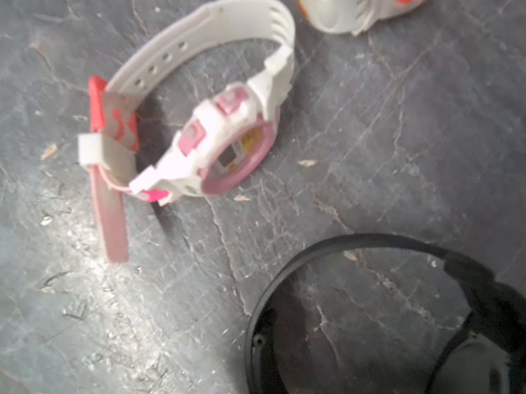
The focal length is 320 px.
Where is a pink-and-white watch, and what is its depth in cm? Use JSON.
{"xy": [220, 147], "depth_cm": 7.6}
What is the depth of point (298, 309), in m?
0.113
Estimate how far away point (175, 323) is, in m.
0.114
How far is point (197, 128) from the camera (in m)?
0.074
